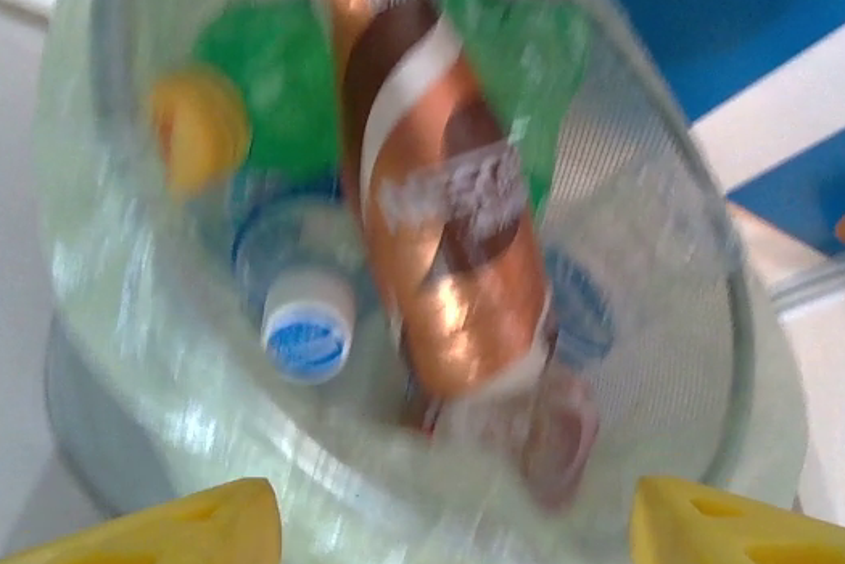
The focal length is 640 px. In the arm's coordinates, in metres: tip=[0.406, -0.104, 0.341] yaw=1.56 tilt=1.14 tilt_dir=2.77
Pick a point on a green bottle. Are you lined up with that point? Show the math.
Green bottle: at (274, 82)
Spot straight below the gripper: (309, 554)
Error right in the image: about -0.023 m
Error up in the image: about 0.132 m
Image right, in the arm's axes = (cos(yaw), sin(yaw)) = (cos(1.56), sin(1.56)) = (0.011, 1.000)
Image up, in the arm's axes = (-sin(yaw), cos(yaw)) = (-1.000, 0.011)
Move = error right * image right + error up * image up = -0.023 * (0.011, 1.000) + 0.132 * (-1.000, 0.011) = (-0.132, -0.022) m
Goal = tip + move = (0.406, -0.104) + (-0.132, -0.022) = (0.274, -0.126) m
Length of the move = sqrt((-0.132)^2 + (-0.022)^2) = 0.134 m
Lined up (within 0.02 m)? 0.134 >= 0.02, so no
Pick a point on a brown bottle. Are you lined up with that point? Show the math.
Brown bottle: at (443, 229)
Spot straight below the gripper: (309, 554)
Error right in the image: about 0.028 m
Error up in the image: about 0.089 m
Image right, in the arm's axes = (cos(yaw), sin(yaw)) = (cos(1.56), sin(1.56)) = (0.011, 1.000)
Image up, in the arm's axes = (-sin(yaw), cos(yaw)) = (-1.000, 0.011)
Move = error right * image right + error up * image up = 0.028 * (0.011, 1.000) + 0.089 * (-1.000, 0.011) = (-0.089, 0.029) m
Goal = tip + move = (0.406, -0.104) + (-0.089, 0.029) = (0.317, -0.075) m
Length of the move = sqrt((-0.089)^2 + 0.029^2) = 0.094 m
Lined up (within 0.02 m)? 0.094 >= 0.02, so no
